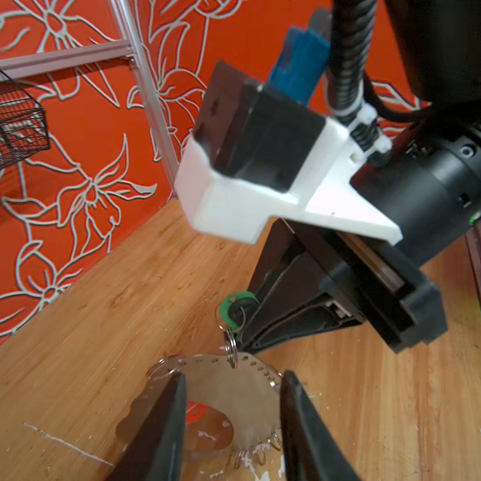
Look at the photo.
How far laterally do the gripper fingers have to travel to be aligned with the green key at 231,310 (m)? Tell me briefly.
Best guess: 0.001 m to the right.

Along the gripper's pointing direction, would the green key at 231,310 lie beyond a 0.027 m advance? Answer yes or no.
Yes.

